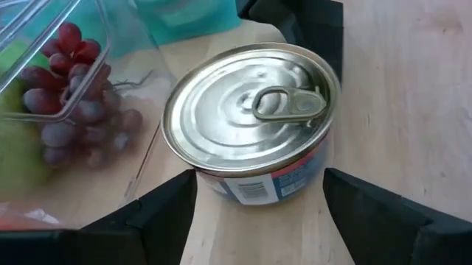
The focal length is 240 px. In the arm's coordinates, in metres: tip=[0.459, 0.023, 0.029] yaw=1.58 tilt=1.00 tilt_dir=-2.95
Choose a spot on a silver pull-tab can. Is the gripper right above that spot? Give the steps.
Silver pull-tab can: pixel (254, 121)
Going straight down, the gripper lands at: (259, 176)
Error right in the image ≈ 0.001 m
Error up in the image ≈ 0.022 m
Image right, in the arm's axes = (cos(yaw), sin(yaw)) = (cos(1.58), sin(1.58)) = (-0.009, 1.000)
Image up, in the arm's axes = (-sin(yaw), cos(yaw)) = (-1.000, -0.009)
Move = error right × image right + error up × image up = 0.001 × (-0.009, 1.000) + 0.022 × (-1.000, -0.009) = (-0.022, 0.001) m
Goal = tip + move = (0.459, 0.023) + (-0.022, 0.001) = (0.437, 0.024) m
Length of the move = √((-0.022)² + 0.001²) = 0.022 m
Lined up (within 0.02 m)? 0.022 ≥ 0.02, so no
